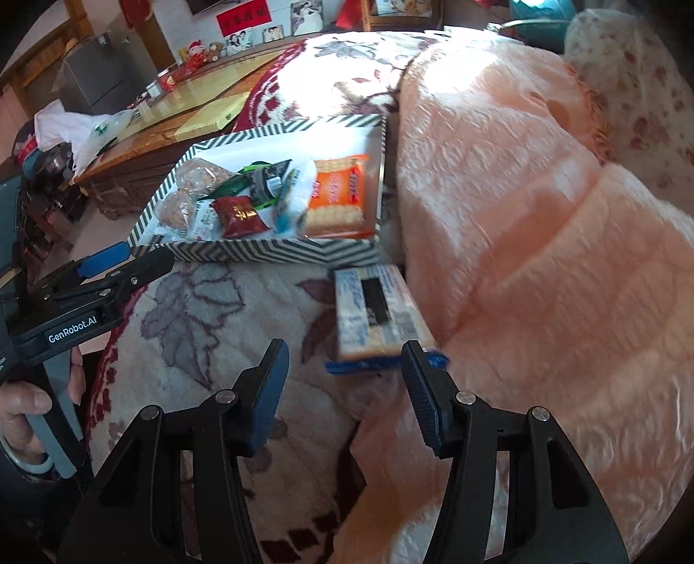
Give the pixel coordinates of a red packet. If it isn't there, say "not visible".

241,215

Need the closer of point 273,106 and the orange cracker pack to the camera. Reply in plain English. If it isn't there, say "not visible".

It's the orange cracker pack.

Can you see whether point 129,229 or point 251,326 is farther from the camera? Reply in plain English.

Point 129,229, I'd say.

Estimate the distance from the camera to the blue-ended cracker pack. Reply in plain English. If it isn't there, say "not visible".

Maybe 16.8 cm.

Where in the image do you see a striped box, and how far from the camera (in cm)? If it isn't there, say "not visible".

260,254, 23.4 cm

